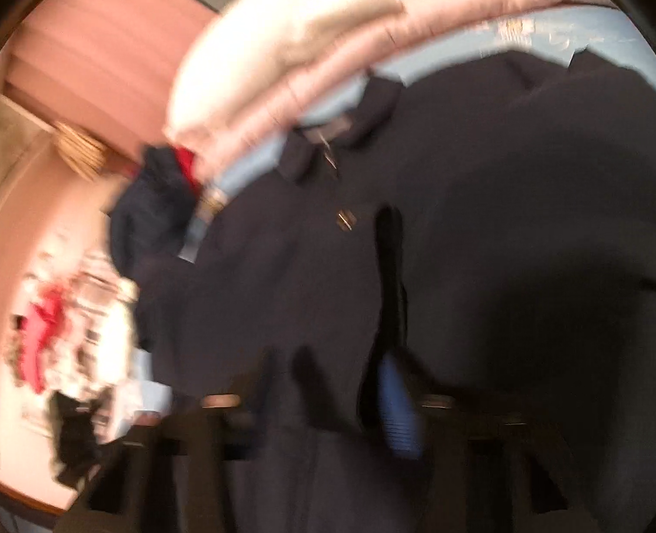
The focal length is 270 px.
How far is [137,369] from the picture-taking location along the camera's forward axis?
18.43 inches

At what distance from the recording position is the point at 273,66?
32.1 centimetres

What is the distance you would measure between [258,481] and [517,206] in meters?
0.215

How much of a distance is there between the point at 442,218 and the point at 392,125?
0.112 metres

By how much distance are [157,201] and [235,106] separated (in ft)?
0.712

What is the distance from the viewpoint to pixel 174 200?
42.0 cm

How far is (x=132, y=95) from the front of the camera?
82.1 cm

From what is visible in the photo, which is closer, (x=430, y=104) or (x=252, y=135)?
(x=430, y=104)

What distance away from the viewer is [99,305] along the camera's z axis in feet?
2.230

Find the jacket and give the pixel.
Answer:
[457, 245]

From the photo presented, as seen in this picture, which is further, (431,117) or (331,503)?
(431,117)

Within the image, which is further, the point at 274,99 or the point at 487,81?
the point at 274,99

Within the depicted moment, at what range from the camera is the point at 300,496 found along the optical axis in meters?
0.102

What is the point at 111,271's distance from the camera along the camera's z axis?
774 millimetres

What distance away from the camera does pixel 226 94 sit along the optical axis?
0.361m

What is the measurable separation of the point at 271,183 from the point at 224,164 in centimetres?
24.4

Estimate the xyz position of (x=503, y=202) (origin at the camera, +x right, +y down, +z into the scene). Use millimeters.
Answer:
(89, -34, 112)

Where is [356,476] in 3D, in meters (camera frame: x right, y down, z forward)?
(0.013, 0.093, 0.092)
